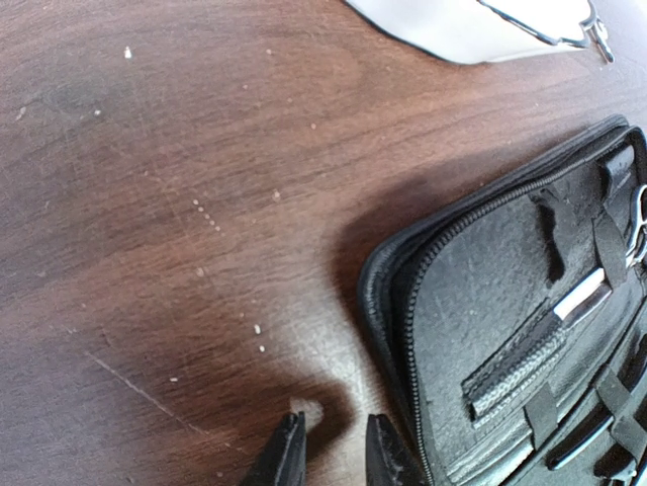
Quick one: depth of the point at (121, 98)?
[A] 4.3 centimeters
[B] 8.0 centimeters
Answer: B
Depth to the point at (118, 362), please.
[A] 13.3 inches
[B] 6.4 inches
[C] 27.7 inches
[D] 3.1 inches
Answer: D
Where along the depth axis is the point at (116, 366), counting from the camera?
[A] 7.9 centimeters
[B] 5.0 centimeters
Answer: A
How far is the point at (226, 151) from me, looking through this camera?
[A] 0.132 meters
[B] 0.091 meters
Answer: B
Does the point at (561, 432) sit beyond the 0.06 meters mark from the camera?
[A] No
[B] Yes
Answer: B
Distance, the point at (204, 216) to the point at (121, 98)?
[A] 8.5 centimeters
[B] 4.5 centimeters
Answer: B
